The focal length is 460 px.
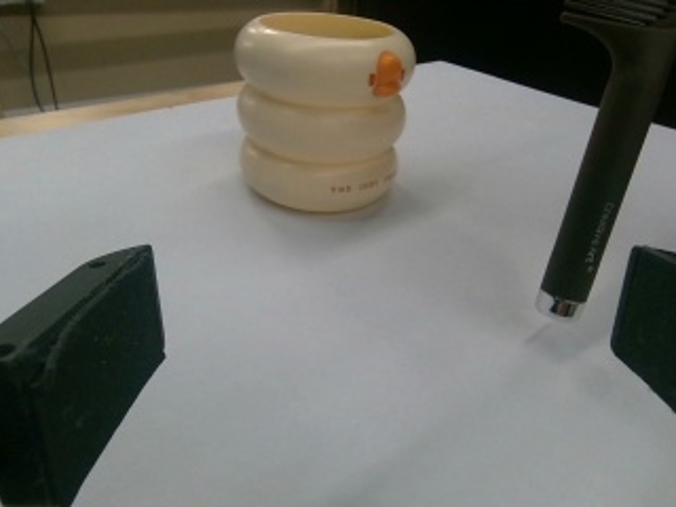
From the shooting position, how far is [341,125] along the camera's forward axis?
0.244 metres

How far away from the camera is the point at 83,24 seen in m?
1.279

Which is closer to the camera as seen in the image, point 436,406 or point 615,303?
point 436,406

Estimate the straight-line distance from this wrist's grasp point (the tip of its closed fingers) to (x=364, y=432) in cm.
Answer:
7.5

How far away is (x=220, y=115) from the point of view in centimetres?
39.9

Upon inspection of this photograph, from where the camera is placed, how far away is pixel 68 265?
22.3cm

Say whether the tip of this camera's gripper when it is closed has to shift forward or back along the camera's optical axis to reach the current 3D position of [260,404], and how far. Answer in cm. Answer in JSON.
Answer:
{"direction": "forward", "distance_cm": 5.5}

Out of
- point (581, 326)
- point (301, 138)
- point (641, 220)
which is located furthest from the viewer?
point (641, 220)

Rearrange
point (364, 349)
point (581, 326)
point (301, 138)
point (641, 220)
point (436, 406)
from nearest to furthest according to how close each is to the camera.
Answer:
point (436, 406) → point (364, 349) → point (581, 326) → point (301, 138) → point (641, 220)

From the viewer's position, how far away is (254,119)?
0.842 feet

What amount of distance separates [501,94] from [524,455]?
0.450 metres

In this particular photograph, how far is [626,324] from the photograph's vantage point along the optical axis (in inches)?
3.65

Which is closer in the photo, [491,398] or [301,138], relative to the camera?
[491,398]

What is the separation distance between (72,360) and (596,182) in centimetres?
17.9

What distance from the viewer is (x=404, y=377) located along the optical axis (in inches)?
7.18

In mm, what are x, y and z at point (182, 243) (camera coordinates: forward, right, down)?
(243, -83, -5)

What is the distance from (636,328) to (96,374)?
98mm

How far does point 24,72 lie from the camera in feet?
4.108

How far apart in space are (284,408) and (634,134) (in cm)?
16.2

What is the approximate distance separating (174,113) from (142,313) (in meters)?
0.359

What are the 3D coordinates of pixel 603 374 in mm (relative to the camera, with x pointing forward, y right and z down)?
(191, 111, 51)

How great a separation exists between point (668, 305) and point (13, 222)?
29.0 cm

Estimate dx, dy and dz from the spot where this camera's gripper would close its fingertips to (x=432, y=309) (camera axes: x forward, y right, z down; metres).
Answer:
(0.103, 0.034, 0.020)

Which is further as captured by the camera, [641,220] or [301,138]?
[641,220]

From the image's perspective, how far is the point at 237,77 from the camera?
1611mm

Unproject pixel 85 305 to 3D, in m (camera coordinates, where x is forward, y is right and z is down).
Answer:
(0.067, -0.037, 0.008)

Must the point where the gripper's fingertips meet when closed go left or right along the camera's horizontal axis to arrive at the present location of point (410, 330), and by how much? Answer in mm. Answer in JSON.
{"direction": "right", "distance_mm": 22}
